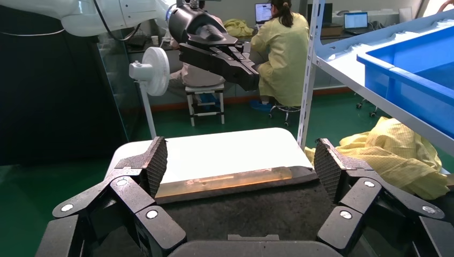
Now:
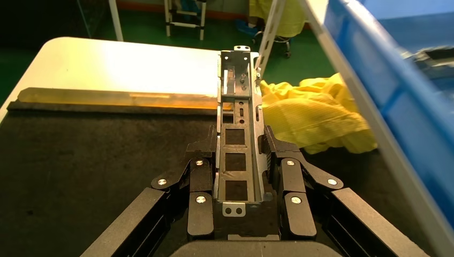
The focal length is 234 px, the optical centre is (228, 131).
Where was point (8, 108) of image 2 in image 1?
hidden
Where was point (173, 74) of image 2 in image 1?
[229, 156]
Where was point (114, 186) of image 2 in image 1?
out of view
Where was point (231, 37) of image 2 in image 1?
[248, 116]
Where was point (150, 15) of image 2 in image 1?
[175, 112]
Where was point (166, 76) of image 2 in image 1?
[223, 159]
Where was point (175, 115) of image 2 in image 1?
[245, 193]
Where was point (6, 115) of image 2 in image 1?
hidden
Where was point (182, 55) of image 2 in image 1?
[231, 138]
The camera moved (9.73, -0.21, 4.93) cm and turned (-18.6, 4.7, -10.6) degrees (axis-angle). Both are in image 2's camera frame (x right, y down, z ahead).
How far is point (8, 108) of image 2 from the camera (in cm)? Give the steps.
Match in image 1: hidden, so can't triangulate
Depth ≈ 44.9 cm
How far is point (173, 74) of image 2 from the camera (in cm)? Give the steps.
Match in image 1: (229, 156)
Lens distortion: small
Corrected for the turn = (229, 156) rotated by (18.6, -4.7, 10.6) degrees = (212, 77)
Parallax in x = 212 − 173 = 39 px
Pixels from centre = 212 − 228 = -16 px
Depth = (focal length × move right − pixels from centre × move ahead) / parallax = (234 × 9.73 − (-16) × 4.93) / 39 = (2276.82 − (-78.88)) / 39 = 2355.7 / 39 = 60.4 cm
